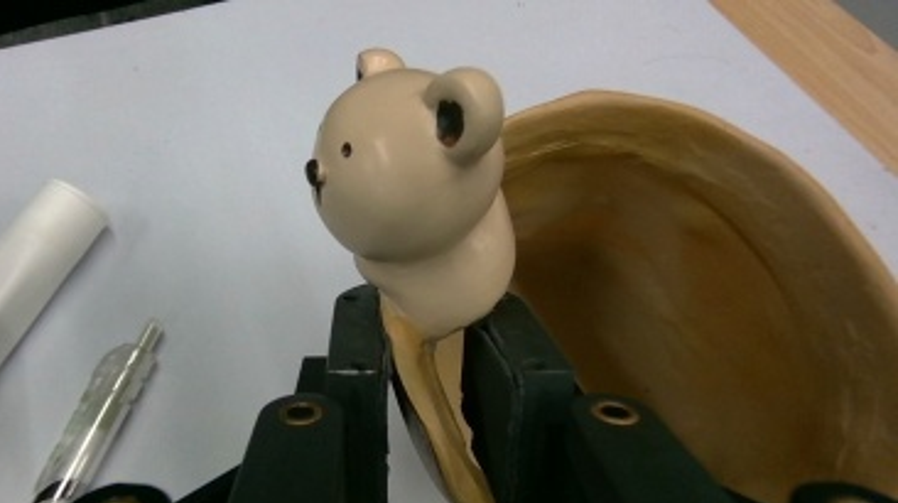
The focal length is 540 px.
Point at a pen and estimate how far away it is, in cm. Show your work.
Pixel: (123, 369)
Edges: (58, 445), (97, 466)
Span in the image = sqrt((97 - 58)^2 + (466 - 445)^2) = 44 px
Actual span ≈ 1.3 cm
Depth = focal length * actual span / span in the image = 540 * 1.3 / 44 = 16.0 cm
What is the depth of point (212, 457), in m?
0.165
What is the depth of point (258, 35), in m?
0.257
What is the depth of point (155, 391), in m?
0.175
